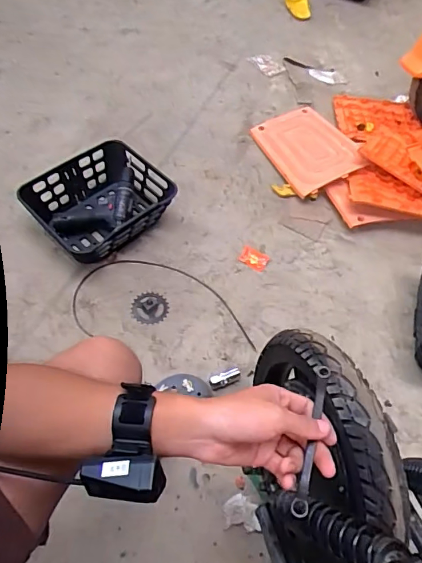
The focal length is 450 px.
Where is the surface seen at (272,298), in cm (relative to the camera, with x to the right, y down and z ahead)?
(15.4, 4.2, 112.5)

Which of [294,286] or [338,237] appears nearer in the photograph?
[294,286]

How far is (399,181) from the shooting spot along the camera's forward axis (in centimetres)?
130.4

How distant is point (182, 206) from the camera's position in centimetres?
125.7

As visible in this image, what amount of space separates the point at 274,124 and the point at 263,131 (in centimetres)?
4.8

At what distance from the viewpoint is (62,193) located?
3.871 ft

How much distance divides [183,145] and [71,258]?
53.7cm

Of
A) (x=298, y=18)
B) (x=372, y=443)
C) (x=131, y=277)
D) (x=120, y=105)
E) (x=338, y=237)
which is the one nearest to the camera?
(x=372, y=443)

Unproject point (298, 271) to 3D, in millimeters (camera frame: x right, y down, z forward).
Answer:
(228, -26, 1175)

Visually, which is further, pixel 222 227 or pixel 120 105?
pixel 120 105

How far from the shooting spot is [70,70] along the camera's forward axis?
5.245 ft

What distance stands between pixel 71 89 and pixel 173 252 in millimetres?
782

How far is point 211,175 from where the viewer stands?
1338 mm

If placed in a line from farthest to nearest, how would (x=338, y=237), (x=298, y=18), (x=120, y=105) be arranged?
(x=298, y=18), (x=120, y=105), (x=338, y=237)

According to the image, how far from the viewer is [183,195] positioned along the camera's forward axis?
1.282 m

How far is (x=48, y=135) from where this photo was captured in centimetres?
136.6

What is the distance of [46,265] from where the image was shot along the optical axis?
1.111 meters

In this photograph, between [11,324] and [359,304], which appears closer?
[11,324]

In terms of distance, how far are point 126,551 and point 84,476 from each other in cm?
51.4

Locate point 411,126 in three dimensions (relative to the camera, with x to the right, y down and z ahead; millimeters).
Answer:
(677, -523, 1518)

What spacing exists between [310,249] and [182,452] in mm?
898

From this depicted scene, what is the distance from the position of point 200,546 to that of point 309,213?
34.96 inches

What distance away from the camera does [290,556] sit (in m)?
0.597
